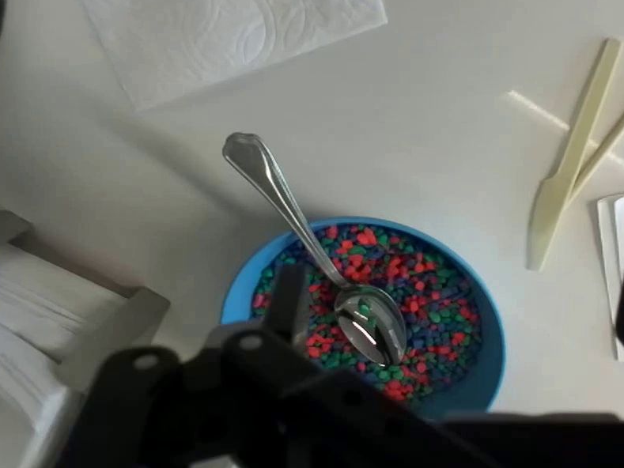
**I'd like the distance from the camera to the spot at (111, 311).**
42.5 cm

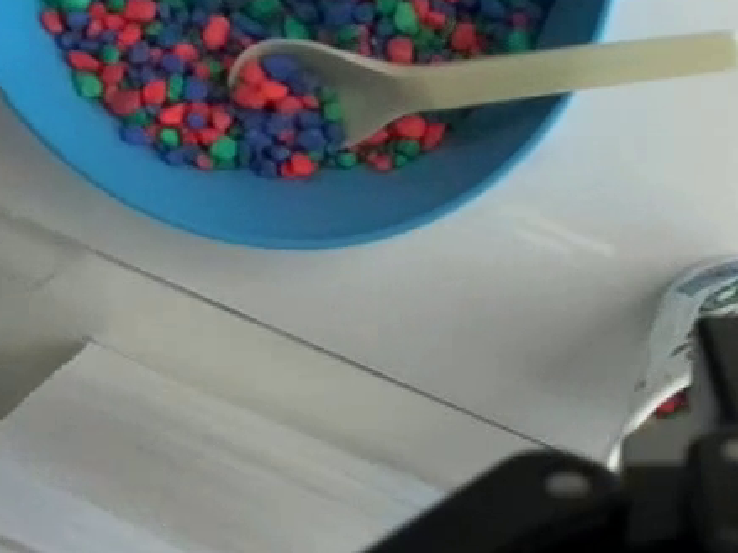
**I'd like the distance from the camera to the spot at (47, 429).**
37.3 cm

